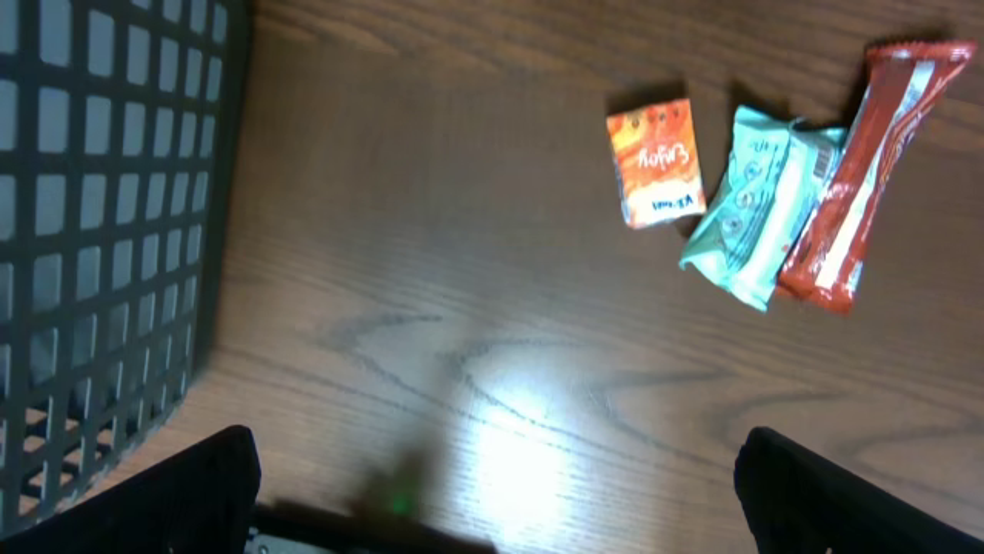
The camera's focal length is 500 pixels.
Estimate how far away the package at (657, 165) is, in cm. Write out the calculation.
True size ≈ 7.3 cm
Endpoints: (647, 107), (667, 221)
Size in pixels = √((667 - 647)² + (221 - 107)²) = 116 px
Depth = focal length · true size / size in pixels = 500 · 7.3 / 116 = 31.5 cm
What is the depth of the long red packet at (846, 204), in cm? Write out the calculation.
True size ≈ 16.9 cm
Endpoints: (802, 297), (924, 44)
Size in pixels = √((924 - 802)² + (297 - 44)²) = 281 px
Depth = focal length · true size / size in pixels = 500 · 16.9 / 281 = 30.1 cm
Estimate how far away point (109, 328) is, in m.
0.269
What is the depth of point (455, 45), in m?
0.348
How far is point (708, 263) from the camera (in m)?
0.331
